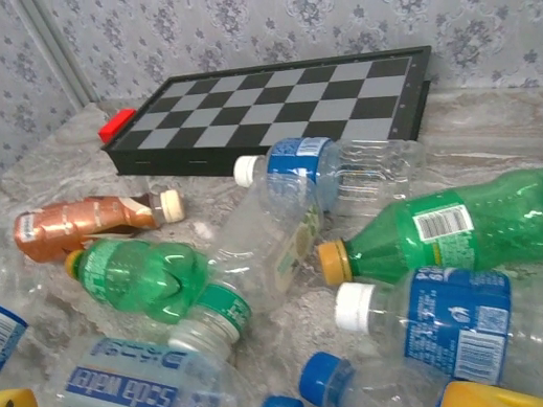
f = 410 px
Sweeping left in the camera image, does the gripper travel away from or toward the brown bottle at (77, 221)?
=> Toward.
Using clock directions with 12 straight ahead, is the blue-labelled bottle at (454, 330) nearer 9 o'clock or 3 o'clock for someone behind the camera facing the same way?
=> 3 o'clock.
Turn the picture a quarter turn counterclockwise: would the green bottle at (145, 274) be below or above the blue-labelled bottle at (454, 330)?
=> Below.
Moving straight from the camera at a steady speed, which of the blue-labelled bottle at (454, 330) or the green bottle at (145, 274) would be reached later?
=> The green bottle.
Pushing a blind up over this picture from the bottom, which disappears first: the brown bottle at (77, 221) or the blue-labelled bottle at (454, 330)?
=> The blue-labelled bottle.
